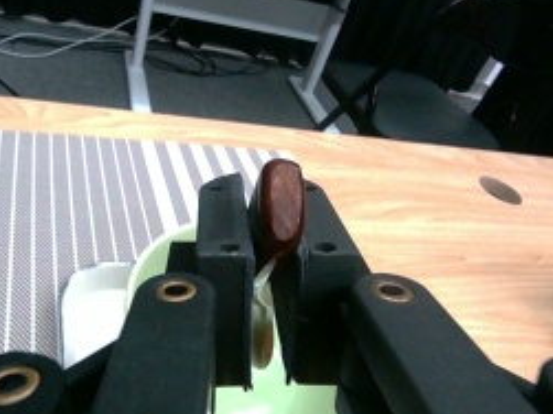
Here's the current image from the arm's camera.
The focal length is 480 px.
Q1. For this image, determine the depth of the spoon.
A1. 84 millimetres.

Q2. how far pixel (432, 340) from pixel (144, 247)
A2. 277 millimetres.

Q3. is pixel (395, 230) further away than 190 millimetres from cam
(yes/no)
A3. Yes.

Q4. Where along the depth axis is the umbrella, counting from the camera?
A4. No umbrella in this image.

